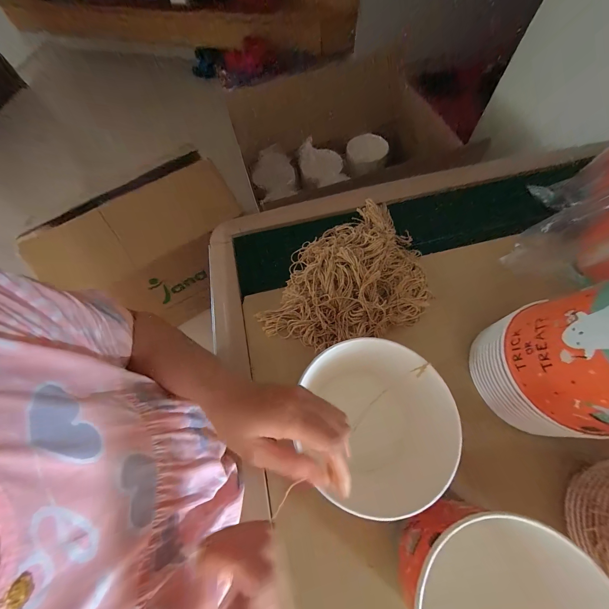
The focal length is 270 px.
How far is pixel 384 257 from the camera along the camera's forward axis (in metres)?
0.446

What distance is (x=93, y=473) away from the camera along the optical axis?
188 mm

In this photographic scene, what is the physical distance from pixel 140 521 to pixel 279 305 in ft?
1.014

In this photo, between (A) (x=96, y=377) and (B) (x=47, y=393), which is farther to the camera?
(A) (x=96, y=377)

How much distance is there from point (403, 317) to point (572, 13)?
0.488 metres

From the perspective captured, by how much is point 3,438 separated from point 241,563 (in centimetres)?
15.7

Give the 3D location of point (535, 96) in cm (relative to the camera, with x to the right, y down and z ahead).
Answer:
(41.0, -37.0, 47.2)

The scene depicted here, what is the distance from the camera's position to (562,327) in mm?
268

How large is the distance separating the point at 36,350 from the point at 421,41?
55.5 cm

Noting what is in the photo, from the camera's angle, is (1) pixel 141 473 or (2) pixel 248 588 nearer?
(2) pixel 248 588

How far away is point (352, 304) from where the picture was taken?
1.353 feet

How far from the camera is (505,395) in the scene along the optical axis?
343mm

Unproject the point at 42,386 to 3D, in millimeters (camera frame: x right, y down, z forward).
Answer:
(-179, 56, 181)

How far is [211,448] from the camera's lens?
0.311 meters

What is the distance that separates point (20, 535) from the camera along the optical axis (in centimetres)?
14.9

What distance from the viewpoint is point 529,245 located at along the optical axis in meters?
0.418

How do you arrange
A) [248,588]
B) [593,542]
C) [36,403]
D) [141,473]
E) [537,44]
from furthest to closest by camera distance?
[537,44], [593,542], [141,473], [36,403], [248,588]

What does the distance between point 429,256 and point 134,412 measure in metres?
0.485

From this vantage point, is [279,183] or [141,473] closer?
[141,473]

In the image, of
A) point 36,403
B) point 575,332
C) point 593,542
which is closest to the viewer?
point 36,403

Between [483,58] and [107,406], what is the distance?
681 mm

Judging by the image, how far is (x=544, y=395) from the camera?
0.291 m

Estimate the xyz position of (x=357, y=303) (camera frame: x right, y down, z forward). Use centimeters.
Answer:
(8.2, -0.1, 41.0)
